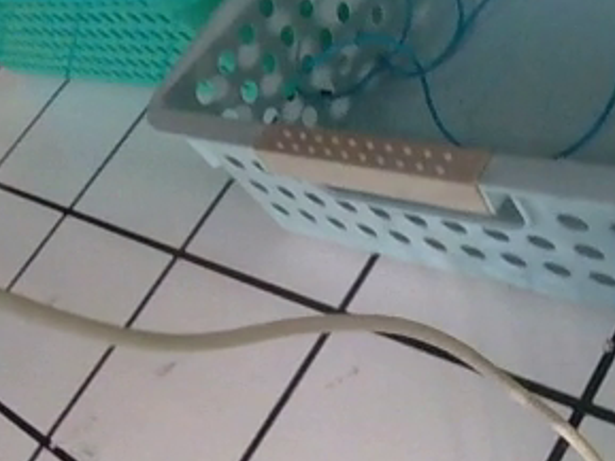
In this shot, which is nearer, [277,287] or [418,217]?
[418,217]

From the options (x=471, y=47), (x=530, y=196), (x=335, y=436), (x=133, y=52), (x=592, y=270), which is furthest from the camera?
(x=133, y=52)

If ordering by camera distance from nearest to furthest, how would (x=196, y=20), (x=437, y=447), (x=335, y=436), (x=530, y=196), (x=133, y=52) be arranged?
(x=530, y=196) → (x=437, y=447) → (x=335, y=436) → (x=196, y=20) → (x=133, y=52)

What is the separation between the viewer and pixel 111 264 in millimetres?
402

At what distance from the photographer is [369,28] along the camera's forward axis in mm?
372

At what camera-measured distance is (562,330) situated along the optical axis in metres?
0.263

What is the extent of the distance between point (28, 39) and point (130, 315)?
0.642 ft

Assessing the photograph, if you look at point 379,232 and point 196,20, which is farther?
point 196,20

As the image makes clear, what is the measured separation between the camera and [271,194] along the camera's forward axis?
31.7 centimetres

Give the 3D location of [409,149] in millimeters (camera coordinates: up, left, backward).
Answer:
(21, -27, -220)

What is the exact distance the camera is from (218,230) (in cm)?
37.8

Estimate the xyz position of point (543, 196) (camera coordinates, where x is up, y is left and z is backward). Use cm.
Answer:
(0.8, -5.4, -19.2)

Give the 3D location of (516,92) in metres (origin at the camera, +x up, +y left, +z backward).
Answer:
(0.054, -0.082, -0.333)

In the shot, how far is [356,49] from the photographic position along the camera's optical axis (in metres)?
0.369

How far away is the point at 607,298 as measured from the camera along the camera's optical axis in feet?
0.821

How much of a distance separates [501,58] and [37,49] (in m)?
0.277

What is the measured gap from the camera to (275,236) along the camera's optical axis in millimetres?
356

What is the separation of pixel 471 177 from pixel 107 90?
0.349m

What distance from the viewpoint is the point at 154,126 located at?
0.292m

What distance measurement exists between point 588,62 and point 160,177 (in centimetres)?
21.1

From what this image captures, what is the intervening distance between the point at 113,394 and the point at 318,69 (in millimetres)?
160

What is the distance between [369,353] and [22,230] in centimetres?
24.7
